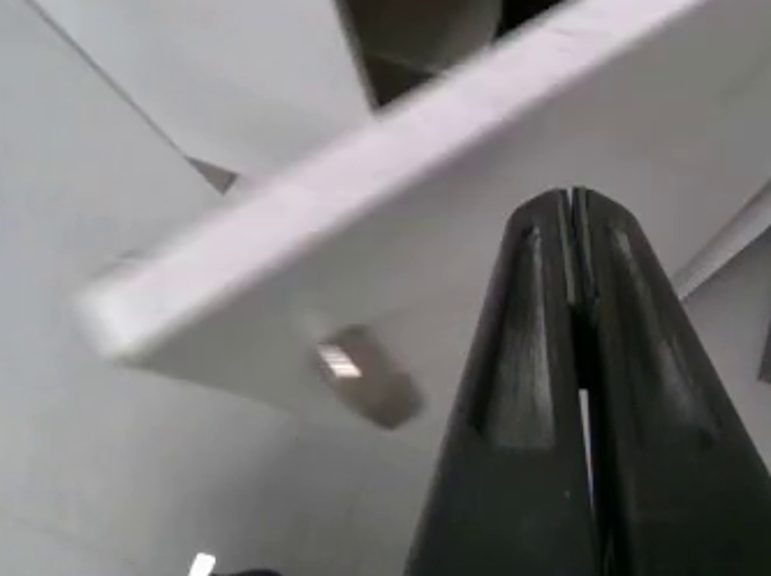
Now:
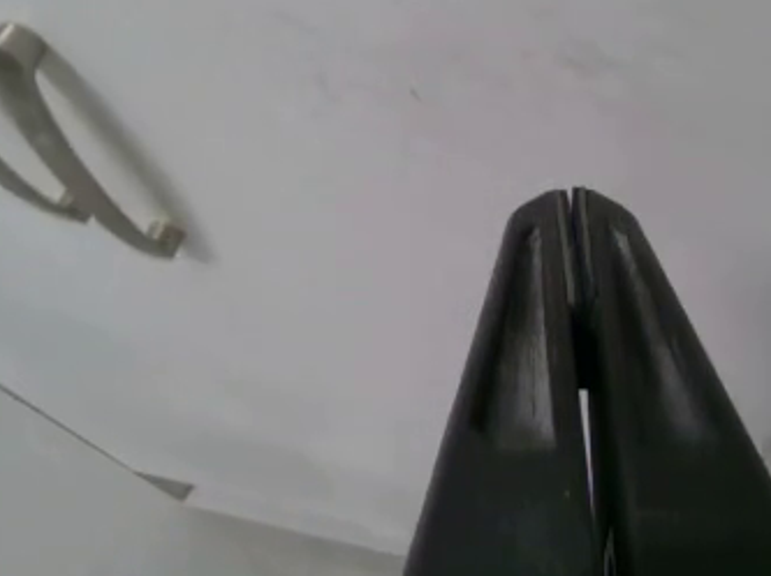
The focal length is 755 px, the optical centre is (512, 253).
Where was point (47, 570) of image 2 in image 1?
[108, 230]
